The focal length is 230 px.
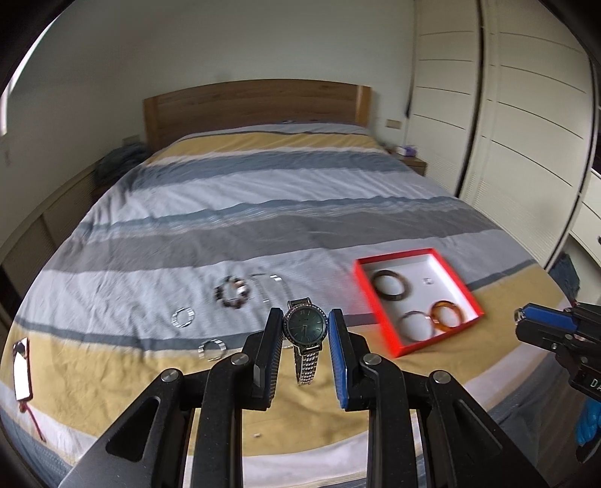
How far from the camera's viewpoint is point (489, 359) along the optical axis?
291 millimetres

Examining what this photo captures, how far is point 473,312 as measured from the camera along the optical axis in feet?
1.18

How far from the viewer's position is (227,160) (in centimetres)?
108.1

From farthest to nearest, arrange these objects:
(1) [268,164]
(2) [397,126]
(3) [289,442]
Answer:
(2) [397,126], (1) [268,164], (3) [289,442]

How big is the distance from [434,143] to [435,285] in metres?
1.76

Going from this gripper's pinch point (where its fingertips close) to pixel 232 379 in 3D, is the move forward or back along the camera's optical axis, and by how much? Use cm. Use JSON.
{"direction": "back", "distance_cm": 6.3}

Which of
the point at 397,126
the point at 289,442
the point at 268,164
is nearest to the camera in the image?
the point at 289,442

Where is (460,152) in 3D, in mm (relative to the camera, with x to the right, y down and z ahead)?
(1194, -794, 1364)

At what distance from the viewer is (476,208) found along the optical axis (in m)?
1.34

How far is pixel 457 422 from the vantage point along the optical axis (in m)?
0.04

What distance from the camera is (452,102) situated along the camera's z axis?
4.124ft

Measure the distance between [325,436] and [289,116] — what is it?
6.220ft

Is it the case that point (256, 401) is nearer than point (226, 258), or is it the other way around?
point (256, 401)

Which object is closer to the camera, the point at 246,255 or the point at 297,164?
the point at 246,255

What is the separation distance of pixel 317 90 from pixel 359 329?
1.83 meters

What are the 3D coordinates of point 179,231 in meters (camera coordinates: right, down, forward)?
(-0.344, -0.065, 0.564)

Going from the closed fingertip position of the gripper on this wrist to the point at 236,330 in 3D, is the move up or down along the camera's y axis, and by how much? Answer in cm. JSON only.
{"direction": "down", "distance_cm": 8.7}

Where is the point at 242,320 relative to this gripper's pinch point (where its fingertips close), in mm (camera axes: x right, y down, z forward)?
(-104, 72, 234)

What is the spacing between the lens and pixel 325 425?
0.24m

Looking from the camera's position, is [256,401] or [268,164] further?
[268,164]

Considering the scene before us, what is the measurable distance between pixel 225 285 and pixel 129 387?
0.26 metres

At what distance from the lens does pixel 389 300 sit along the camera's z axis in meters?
0.41

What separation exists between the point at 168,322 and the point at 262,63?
72.85 inches

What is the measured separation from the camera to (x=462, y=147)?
1325 mm

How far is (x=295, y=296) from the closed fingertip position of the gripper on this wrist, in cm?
28.1

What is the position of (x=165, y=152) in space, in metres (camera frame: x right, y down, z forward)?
(-0.891, -0.654, 1.169)

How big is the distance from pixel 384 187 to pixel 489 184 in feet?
3.39
